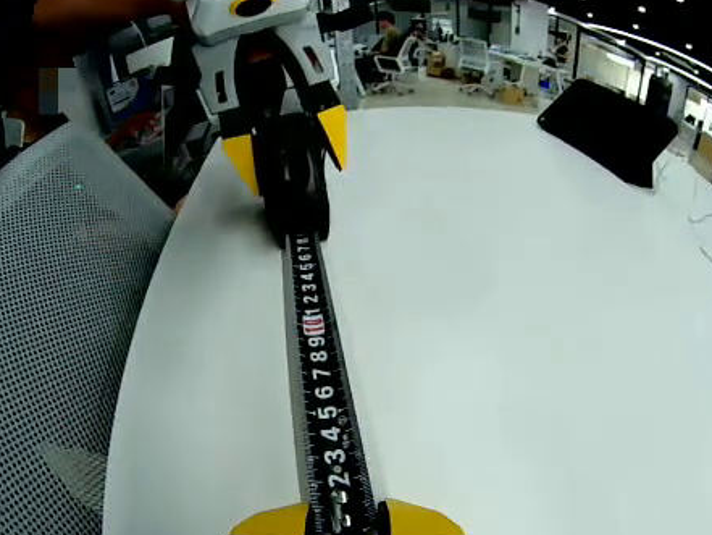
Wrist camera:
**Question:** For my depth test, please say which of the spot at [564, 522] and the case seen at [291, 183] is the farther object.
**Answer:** The case seen at [291, 183].

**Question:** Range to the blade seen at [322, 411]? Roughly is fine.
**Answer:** 13 cm.

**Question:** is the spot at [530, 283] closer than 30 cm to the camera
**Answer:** Yes.

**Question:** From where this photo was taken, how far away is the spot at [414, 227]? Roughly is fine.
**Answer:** 25 cm.

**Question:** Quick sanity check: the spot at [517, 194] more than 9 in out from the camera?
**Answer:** Yes.

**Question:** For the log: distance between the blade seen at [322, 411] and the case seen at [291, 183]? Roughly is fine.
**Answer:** 15 cm.

